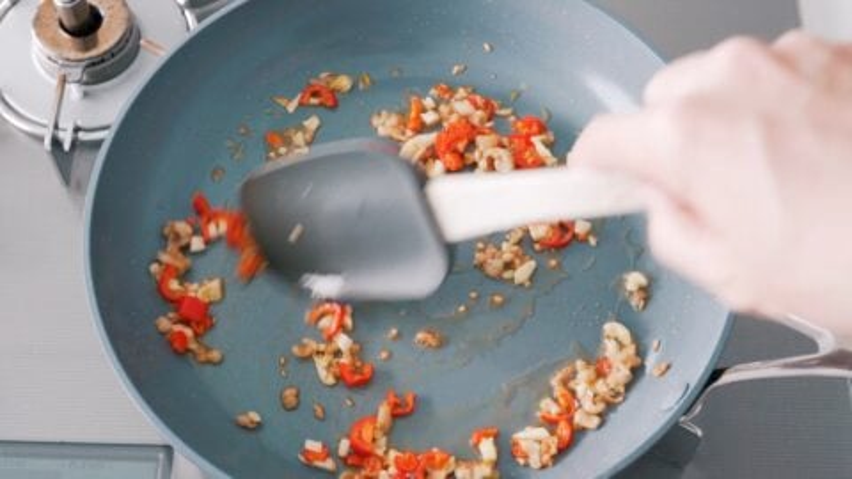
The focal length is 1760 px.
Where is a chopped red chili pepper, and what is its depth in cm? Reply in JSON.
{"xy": [455, 144], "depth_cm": 83.3}
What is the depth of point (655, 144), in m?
0.592
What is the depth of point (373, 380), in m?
0.792
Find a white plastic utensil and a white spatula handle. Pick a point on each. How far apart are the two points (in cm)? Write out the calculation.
White plastic utensil: at (402, 215), depth ≈ 75.4 cm
White spatula handle: at (526, 199), depth ≈ 68.6 cm
Difference across the image ≈ 5.0 cm
Depth difference = 75.4 - 68.6 = 6.8 cm
Total distance = sqrt(difference across the image^2 + depth difference^2) = sqrt(5.0^2 + 6.8^2) = 8.4 cm
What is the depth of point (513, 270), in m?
0.814
